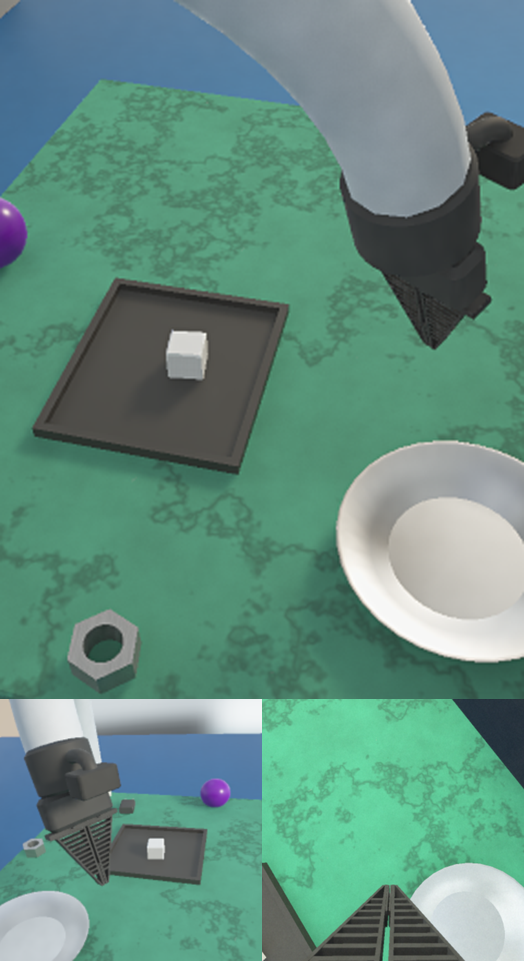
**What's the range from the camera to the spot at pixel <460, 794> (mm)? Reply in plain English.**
It's about 232 millimetres away.

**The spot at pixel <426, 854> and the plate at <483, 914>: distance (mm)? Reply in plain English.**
Best guess: 100 millimetres.

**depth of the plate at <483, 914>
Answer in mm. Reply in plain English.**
About 203 millimetres from the camera.

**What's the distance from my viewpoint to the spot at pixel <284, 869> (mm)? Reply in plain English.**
Looks like 218 millimetres.

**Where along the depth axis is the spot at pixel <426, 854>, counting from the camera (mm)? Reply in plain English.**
About 220 millimetres from the camera.

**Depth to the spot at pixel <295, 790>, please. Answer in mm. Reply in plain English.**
Estimated at 235 millimetres.

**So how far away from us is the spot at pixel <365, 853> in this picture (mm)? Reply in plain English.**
Roughly 220 millimetres from the viewpoint.

